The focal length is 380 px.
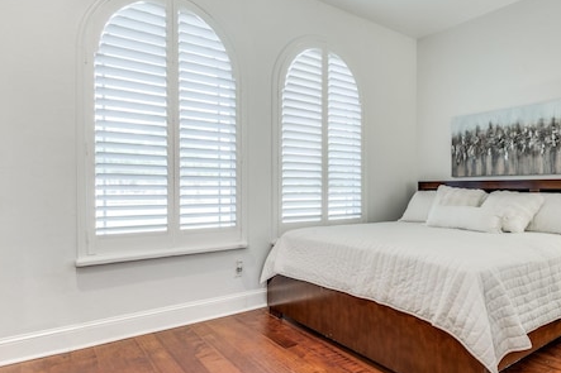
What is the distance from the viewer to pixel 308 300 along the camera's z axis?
8.77 feet

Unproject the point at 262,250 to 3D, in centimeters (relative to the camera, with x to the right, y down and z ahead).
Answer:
(-14, 55, 327)

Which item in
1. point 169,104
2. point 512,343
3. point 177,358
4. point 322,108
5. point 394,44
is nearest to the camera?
point 512,343

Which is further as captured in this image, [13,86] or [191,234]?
[191,234]

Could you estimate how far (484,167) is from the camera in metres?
3.65

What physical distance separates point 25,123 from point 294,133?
6.22ft

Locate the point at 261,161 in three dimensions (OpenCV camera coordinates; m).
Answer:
(-0.15, -0.21, 3.27)

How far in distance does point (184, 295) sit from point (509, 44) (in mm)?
3706

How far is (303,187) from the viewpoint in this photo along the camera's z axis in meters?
3.50

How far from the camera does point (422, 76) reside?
4.38 m

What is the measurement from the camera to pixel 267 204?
130 inches

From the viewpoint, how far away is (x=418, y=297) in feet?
5.89

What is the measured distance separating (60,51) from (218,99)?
1.02 metres

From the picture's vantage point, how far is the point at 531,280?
5.88ft

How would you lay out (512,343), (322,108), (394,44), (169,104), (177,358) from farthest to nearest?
(394,44) > (322,108) > (169,104) > (177,358) > (512,343)

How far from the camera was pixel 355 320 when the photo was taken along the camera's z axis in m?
2.24

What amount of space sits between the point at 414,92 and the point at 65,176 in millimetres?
3638

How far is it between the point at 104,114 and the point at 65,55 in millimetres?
406

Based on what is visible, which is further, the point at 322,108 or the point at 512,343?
the point at 322,108

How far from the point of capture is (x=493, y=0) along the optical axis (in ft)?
11.2

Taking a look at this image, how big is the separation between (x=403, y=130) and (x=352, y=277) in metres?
2.57

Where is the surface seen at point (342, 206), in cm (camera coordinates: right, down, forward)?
(63, 20, 375)

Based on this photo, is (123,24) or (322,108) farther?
(322,108)
